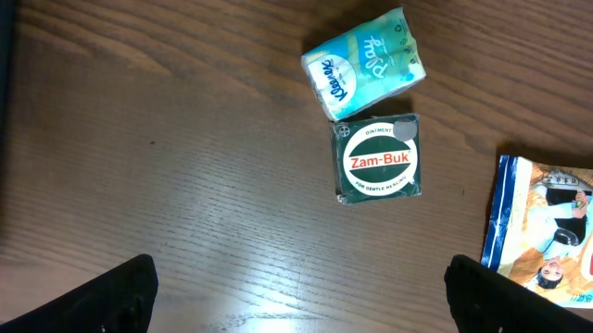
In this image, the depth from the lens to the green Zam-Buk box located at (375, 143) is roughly 22.2 cm.
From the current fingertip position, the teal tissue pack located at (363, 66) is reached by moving 4.4 cm to the right, 4.4 cm up and 14.1 cm forward.
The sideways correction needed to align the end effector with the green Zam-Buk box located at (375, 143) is 5.7 cm to the right.
